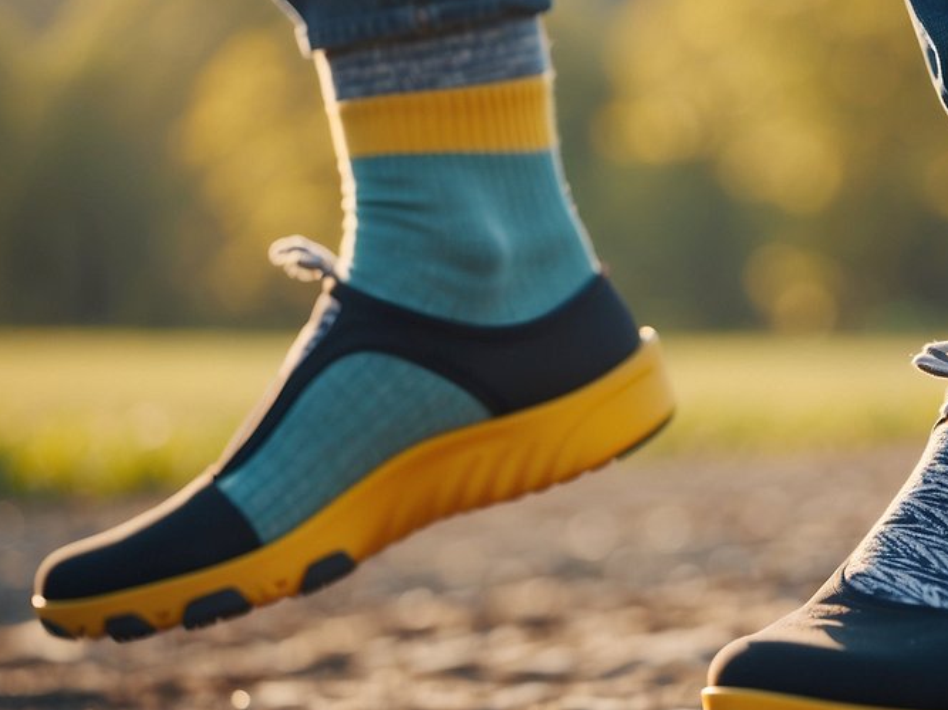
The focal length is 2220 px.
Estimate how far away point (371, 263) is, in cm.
102.0
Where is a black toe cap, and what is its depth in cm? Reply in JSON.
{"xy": [877, 658], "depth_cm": 78.8}
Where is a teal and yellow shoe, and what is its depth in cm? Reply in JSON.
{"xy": [400, 490], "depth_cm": 101.5}
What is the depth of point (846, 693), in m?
0.78
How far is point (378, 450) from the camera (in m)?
1.00
